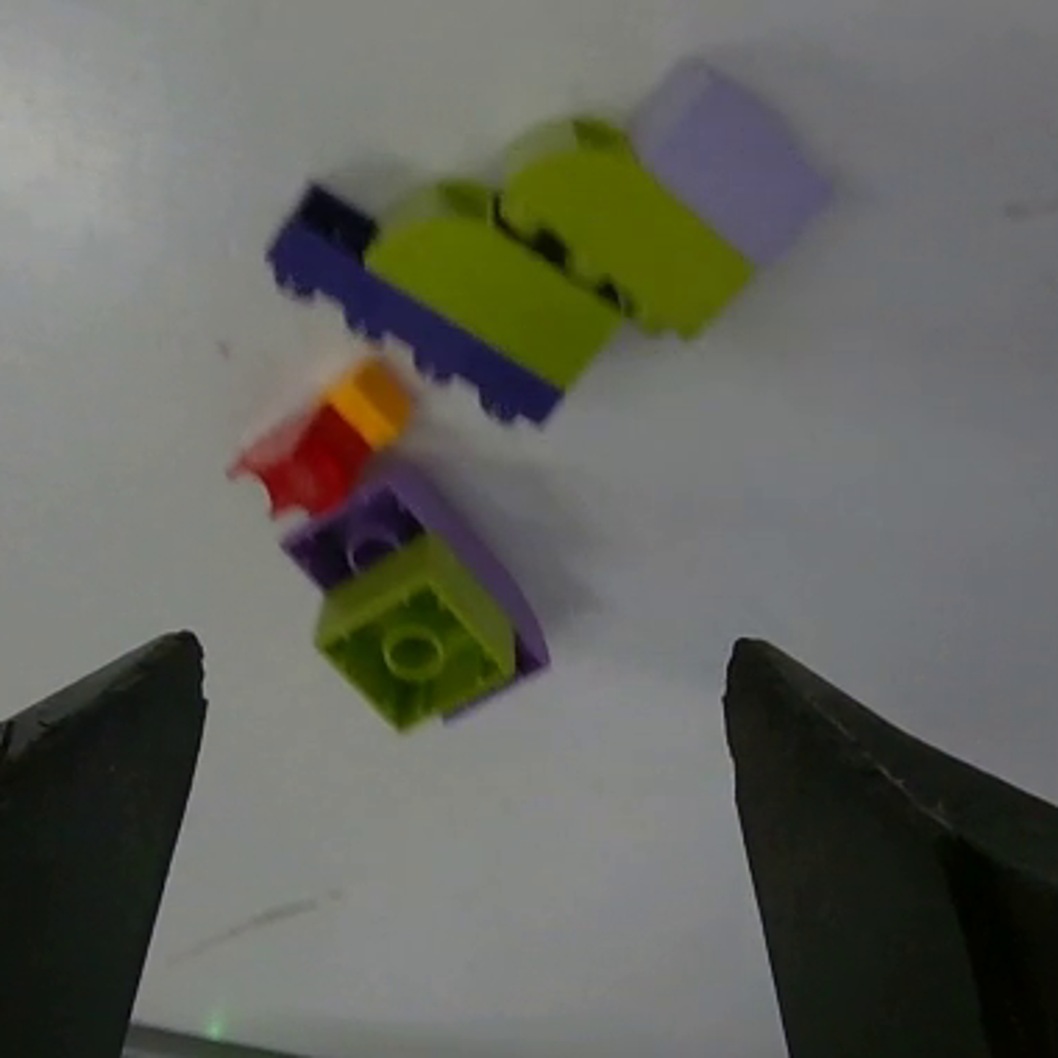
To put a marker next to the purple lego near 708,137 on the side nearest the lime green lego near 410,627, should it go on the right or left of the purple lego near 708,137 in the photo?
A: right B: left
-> B
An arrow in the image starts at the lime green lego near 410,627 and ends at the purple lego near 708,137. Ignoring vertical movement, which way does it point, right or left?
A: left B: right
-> B
